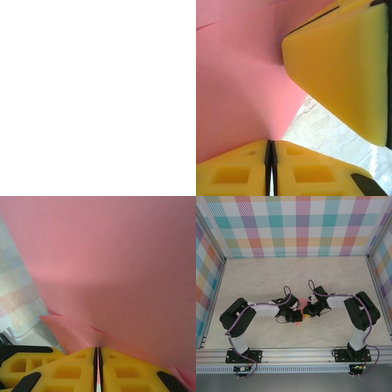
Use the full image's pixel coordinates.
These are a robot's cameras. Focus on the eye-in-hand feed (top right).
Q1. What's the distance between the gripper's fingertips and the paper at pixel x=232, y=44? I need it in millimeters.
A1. 49

